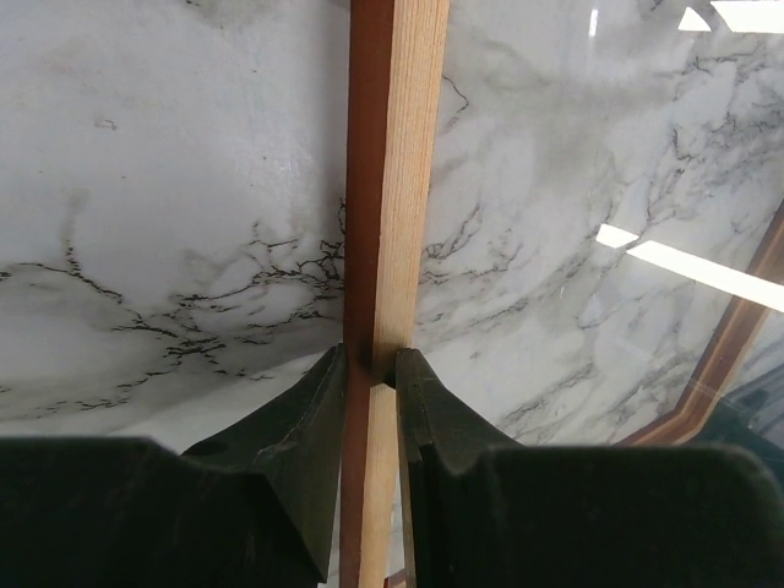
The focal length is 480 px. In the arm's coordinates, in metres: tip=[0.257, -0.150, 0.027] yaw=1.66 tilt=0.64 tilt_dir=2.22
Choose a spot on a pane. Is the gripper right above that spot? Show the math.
Pane: pixel (551, 245)
Where the gripper would land: (374, 360)
Error right in the image ≈ 0.092 m
Error up in the image ≈ 0.011 m
Image right, in the arm's axes = (cos(yaw), sin(yaw)) = (cos(1.66), sin(1.66)) = (-0.089, 0.996)
Image up, in the arm's axes = (-sin(yaw), cos(yaw)) = (-0.996, -0.089)
Move = error right × image right + error up × image up = 0.092 × (-0.089, 0.996) + 0.011 × (-0.996, -0.089) = (-0.019, 0.091) m
New position = tip + move = (0.257, -0.150) + (-0.019, 0.091) = (0.238, -0.059) m
Length of the move = √((-0.019)² + 0.091²) = 0.093 m
Lined up (within 0.02 m)? 0.093 ≥ 0.02, so no
